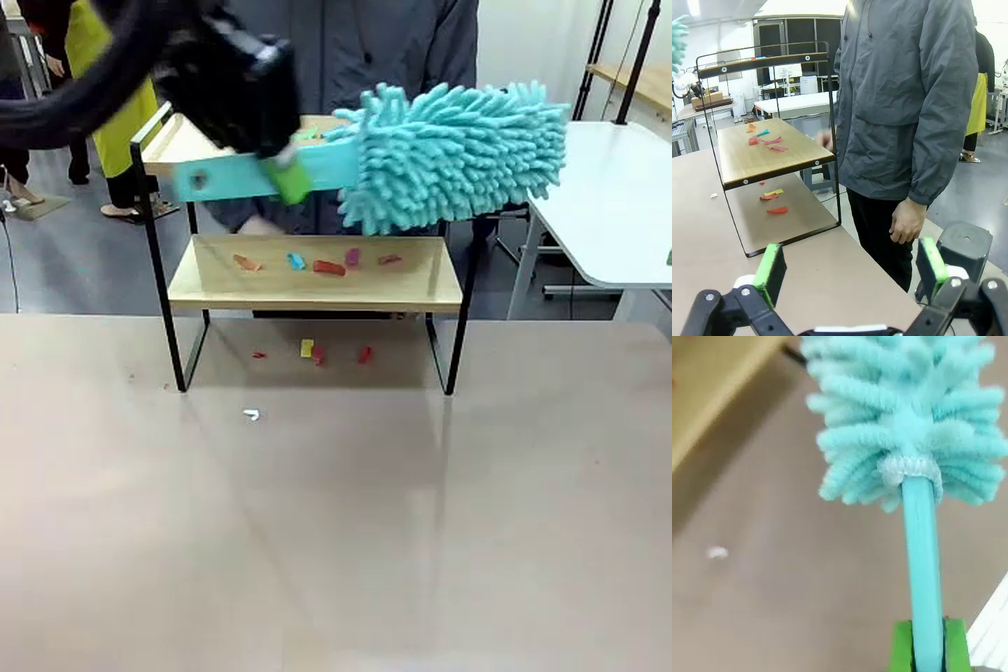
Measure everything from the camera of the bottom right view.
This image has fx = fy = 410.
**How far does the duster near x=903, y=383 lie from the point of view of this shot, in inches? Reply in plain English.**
The z-distance from the camera to the duster near x=903, y=383 is 5.0 in.

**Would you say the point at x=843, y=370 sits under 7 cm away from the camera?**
No.

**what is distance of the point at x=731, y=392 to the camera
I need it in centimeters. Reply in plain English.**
Looking through the camera, the point at x=731, y=392 is about 42.4 cm away.

